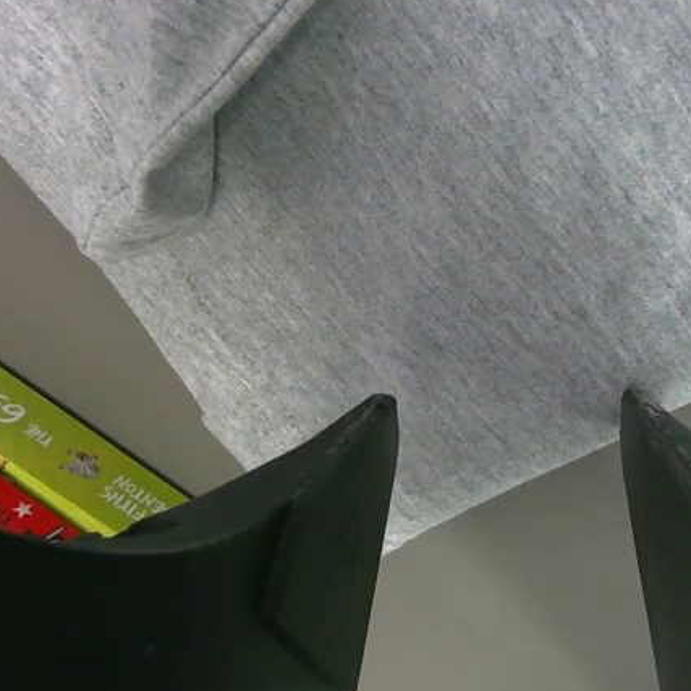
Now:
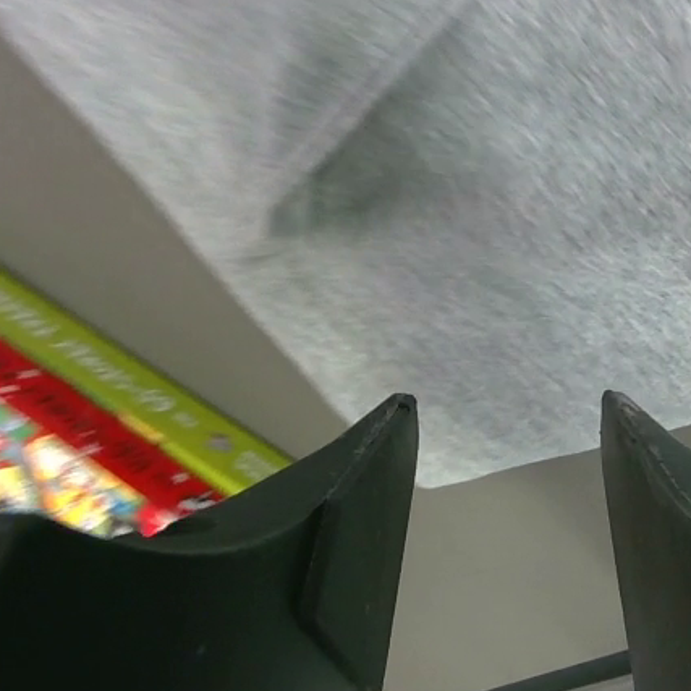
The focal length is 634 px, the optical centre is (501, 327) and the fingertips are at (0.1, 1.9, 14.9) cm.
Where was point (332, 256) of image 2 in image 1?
[233, 246]
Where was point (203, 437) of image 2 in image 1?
[62, 458]
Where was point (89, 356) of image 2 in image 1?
out of view
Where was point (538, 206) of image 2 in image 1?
[498, 198]
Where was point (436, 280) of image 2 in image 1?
[362, 289]
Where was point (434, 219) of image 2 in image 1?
[370, 207]
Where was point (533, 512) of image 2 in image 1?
[471, 571]
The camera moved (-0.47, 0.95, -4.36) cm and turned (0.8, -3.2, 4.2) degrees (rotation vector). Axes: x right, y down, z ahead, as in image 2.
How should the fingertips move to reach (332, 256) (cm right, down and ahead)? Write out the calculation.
In image 1: (233, 246)
Lens distortion: small
Corrected for the turn = (233, 246) rotated by (-0.8, 3.2, -4.2) degrees = (269, 275)
Parallax in x = 269 − 332 = -63 px
Pixels from centre = 269 − 501 = -232 px
Depth = (focal length × move right − pixels from centre × move ahead) ÷ parallax = (634 × (-0.47) − (-232) × (-4.36)) ÷ (-63) = (-297.98 − 1011.52) ÷ (-63) = -1309.5 ÷ (-63) = 20.8 cm
Right of the camera = (x − centre x) × depth ÷ focal length = (332 − 501) × 20.8 ÷ 634 = -5.5 cm
Down from the camera = (y − centre y) × depth ÷ focal length = (256 − 327) × 20.8 ÷ 634 = -2.3 cm
From the fingertips = (right, down, depth) − fingertips = (-5.5, -2.3, 20.8) − (0.1, 1.9, 14.9) = (-5.6, -4.2, 5.9) cm
Between the fingers? no
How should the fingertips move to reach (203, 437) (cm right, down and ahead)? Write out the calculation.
In image 1: (62, 458)
Lens distortion: small
Corrected for the turn = (62, 458) rotated by (-0.8, 3.2, -4.2) degrees = (122, 492)
Parallax in x = 122 − 203 = -81 px
Pixels from centre = 122 − 501 = -379 px
Depth = (focal length × move right − pixels from centre × move ahead) ÷ parallax = (634 × (-0.47) − (-379) × (-4.36)) ÷ (-81) = (-297.98 − 1652.44) ÷ (-81) = -1950.42 ÷ (-81) = 24.1 cm
Right of the camera ≈ -11.5 cm
Down from the camera ≈ 4.2 cm
From the fingertips = (right, down, depth) − fingertips = (-11.5, 4.2, 24.1) − (0.1, 1.9, 14.9) = (-11.6, 2.3, 9.2) cm
Between the fingers? no
